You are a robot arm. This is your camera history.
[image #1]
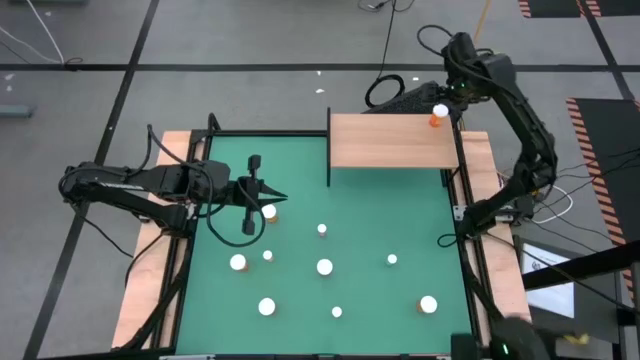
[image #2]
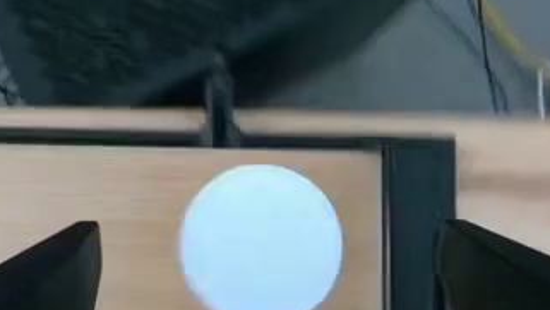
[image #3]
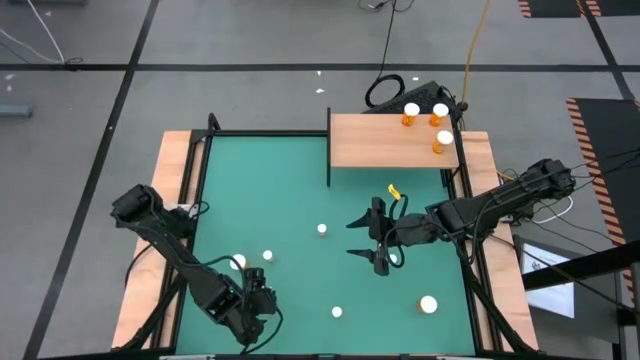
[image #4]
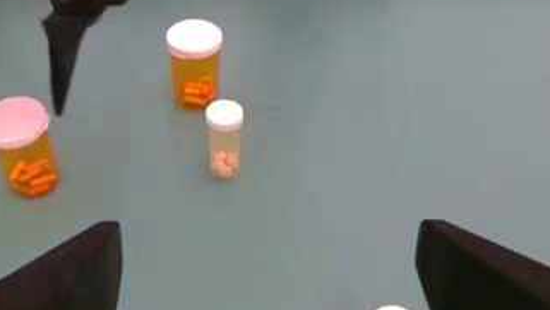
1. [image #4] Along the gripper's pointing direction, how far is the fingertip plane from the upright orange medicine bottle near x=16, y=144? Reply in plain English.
In the gripper's forward direction, the gap from the tips to the upright orange medicine bottle near x=16, y=144 measures 25.2 centimetres.
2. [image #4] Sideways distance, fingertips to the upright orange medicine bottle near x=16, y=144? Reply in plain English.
The arm's lateral step to align the jaws with the upright orange medicine bottle near x=16, y=144 is 14.5 centimetres left.
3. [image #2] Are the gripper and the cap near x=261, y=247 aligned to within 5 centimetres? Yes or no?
yes
